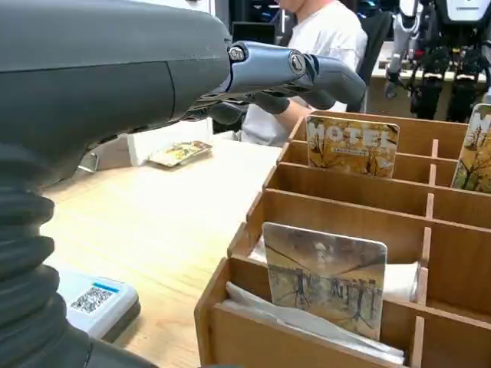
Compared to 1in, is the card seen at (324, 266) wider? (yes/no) Yes
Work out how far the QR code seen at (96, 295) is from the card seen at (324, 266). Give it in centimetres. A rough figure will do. Around 17cm.
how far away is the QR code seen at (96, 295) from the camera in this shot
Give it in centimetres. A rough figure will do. About 22cm.
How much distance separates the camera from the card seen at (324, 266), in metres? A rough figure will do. Estimated at 0.14m.
